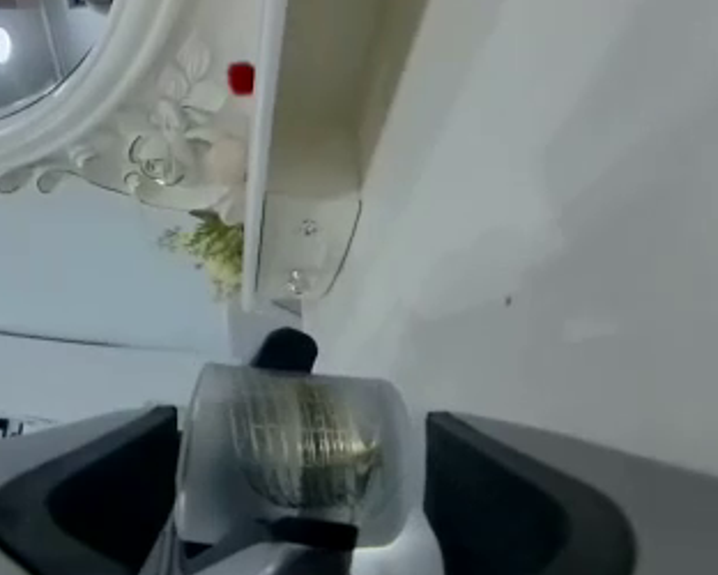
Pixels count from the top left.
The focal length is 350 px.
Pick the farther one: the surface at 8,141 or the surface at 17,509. The surface at 8,141.
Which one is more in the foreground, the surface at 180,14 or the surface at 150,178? The surface at 180,14.
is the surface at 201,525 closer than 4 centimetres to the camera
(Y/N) N.
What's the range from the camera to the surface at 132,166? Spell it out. Thirty-three centimetres.
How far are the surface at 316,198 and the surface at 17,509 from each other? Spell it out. Twenty-five centimetres.
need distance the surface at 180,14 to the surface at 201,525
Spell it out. Thirty-one centimetres.
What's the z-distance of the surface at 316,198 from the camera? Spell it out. Twenty-six centimetres.
